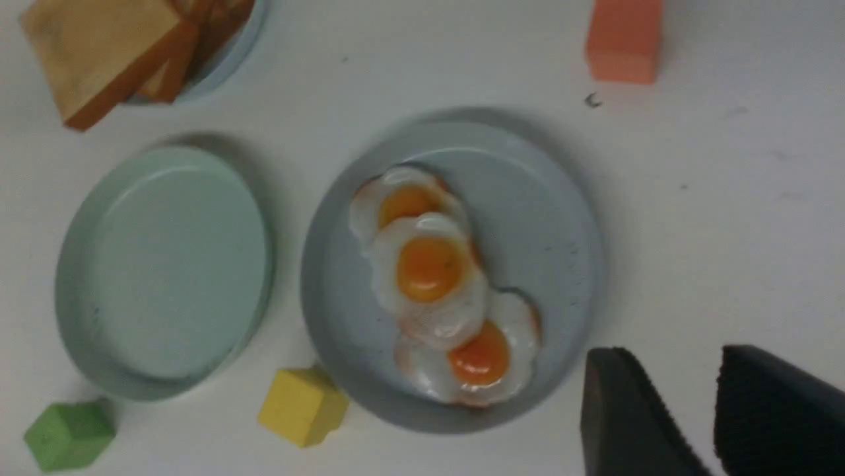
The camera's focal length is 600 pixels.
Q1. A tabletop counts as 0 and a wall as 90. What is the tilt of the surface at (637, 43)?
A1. 4°.

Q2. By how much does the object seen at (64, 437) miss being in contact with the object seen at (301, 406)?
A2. 144 millimetres.

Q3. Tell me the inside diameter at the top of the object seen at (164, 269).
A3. 174 millimetres.

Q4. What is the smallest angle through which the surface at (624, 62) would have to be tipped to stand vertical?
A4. 1°.

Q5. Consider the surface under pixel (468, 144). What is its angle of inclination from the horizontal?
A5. 36°.

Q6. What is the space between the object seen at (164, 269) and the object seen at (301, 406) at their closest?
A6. 44 millimetres.

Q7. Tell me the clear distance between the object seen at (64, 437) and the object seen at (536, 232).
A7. 170 millimetres.

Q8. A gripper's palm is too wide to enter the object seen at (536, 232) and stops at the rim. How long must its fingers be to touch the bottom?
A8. 12 millimetres.

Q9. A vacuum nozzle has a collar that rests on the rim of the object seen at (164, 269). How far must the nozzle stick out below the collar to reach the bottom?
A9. 16 millimetres.

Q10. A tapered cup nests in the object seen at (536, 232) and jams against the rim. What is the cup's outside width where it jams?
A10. 174 millimetres.

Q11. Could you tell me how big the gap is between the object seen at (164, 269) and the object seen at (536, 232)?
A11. 21 millimetres.

